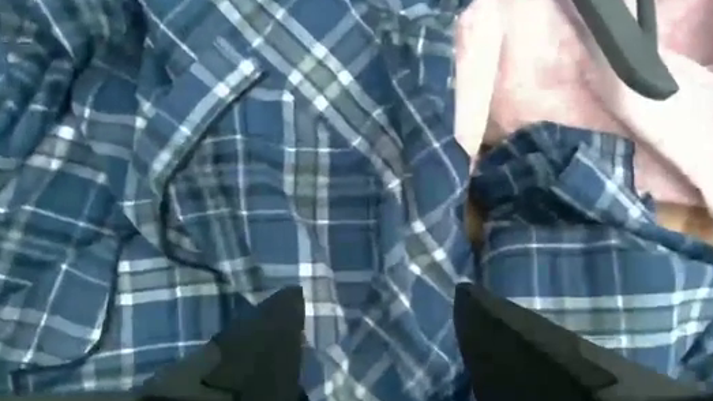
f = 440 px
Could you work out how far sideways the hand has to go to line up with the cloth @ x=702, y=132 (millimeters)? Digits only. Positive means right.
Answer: 222
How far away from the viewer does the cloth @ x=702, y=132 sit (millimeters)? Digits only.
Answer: 284
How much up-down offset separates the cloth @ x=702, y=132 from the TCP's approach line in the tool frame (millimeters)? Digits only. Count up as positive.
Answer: 19
